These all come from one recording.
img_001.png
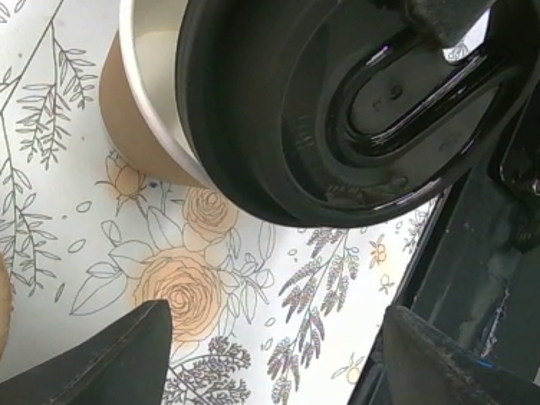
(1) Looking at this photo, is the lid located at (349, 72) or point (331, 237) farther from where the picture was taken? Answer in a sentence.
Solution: I'd go with point (331, 237).
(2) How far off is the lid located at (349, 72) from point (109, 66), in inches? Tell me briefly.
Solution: Looks like 4.1 in.
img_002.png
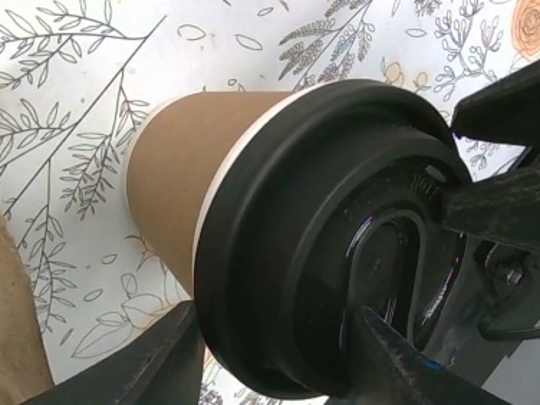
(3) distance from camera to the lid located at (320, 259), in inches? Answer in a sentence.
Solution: The camera is 5.0 in from the lid located at (320, 259).
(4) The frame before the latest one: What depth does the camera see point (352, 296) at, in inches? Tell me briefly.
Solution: About 11.2 in from the camera.
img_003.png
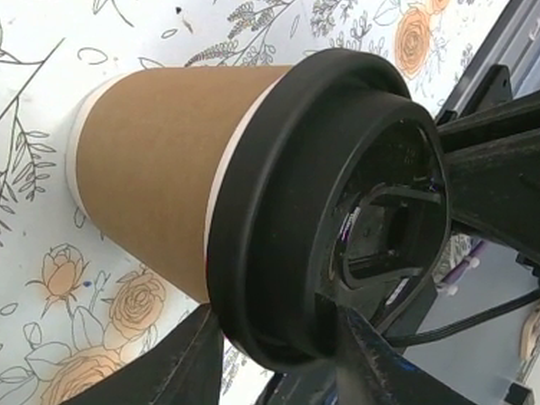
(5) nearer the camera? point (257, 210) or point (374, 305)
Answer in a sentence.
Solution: Point (257, 210) is in front.
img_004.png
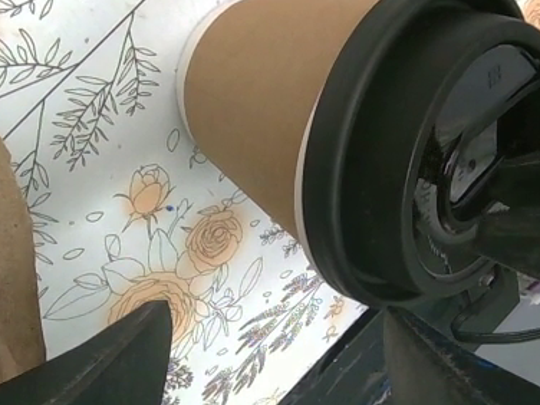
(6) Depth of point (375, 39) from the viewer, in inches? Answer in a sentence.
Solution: It's about 4.8 in away.
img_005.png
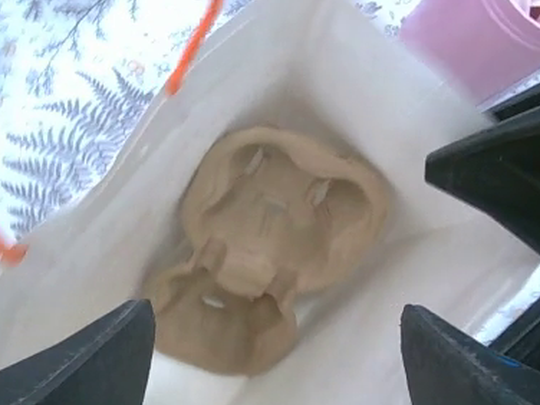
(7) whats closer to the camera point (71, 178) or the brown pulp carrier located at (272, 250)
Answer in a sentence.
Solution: The brown pulp carrier located at (272, 250) sits closer.
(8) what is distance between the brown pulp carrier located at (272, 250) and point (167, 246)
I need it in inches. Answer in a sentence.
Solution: It comes to 2.6 in.
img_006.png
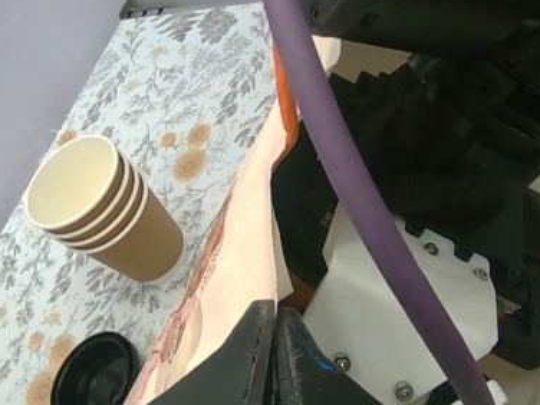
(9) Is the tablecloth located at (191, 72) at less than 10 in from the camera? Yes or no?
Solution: No
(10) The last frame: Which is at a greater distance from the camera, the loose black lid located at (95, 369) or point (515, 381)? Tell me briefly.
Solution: Looks like the loose black lid located at (95, 369).
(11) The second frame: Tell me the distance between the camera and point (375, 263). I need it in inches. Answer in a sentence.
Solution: The camera is 5.5 in from point (375, 263).
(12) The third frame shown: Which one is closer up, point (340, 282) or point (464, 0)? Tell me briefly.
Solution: Looks like point (340, 282).
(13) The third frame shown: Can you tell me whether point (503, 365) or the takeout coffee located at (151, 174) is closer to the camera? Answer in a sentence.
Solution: That would be the takeout coffee located at (151, 174).
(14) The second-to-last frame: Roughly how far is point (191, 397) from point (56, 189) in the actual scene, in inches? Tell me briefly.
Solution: Roughly 7.5 in in a straight line.
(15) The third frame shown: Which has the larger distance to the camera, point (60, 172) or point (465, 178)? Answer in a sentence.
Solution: It's point (60, 172).
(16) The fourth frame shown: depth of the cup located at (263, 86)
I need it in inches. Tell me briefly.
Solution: Close to 6.0 in.
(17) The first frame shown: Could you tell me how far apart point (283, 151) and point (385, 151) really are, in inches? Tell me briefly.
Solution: Roughly 1.1 in.
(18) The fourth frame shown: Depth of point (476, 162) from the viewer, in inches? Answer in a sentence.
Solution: That's 5.6 in.
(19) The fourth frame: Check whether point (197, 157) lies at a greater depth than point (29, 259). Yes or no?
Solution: Yes
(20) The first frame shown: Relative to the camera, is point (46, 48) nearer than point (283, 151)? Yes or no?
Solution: No
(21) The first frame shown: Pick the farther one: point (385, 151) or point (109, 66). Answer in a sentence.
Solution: Point (109, 66) sits farther back.
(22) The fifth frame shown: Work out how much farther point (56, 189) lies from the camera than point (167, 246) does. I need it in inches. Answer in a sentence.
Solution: Point (56, 189) is farther by 3.3 in.
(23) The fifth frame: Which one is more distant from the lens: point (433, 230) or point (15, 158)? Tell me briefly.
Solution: Probably point (15, 158).
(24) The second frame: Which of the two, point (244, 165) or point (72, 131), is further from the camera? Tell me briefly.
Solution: Farther: point (72, 131)
